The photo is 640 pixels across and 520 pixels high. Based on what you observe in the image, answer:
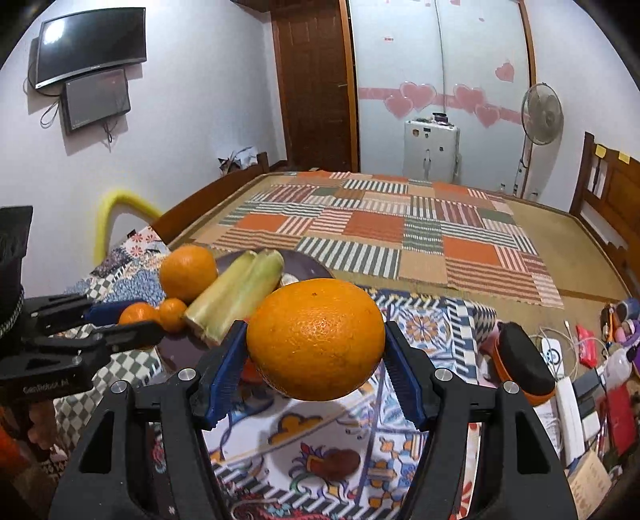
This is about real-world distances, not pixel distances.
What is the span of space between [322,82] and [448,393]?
278.1 centimetres

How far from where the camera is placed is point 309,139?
2.512 metres

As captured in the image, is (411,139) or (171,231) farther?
(411,139)

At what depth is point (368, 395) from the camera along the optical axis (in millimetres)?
171

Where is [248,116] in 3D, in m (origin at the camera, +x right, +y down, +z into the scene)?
(-0.621, -1.442, 2.033)

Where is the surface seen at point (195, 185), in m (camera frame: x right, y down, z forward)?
(-0.862, -0.588, 1.610)

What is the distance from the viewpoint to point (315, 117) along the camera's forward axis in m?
2.327

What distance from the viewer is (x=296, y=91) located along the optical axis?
2201 mm

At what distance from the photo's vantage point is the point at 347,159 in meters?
2.484

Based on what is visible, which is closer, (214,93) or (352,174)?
(352,174)

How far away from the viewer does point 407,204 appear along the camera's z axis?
2.878ft

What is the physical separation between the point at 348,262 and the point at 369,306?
524mm

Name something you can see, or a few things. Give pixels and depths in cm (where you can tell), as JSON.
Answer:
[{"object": "black-and-orange case", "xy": [524, 362]}, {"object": "dark red fruit", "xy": [335, 463], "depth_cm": 12.8}]

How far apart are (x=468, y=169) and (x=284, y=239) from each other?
174.1 cm

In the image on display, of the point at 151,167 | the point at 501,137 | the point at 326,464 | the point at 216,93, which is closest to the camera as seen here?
the point at 326,464

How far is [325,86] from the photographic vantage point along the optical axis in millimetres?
2074

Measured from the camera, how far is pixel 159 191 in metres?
1.301

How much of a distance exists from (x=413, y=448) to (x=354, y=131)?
2.051m
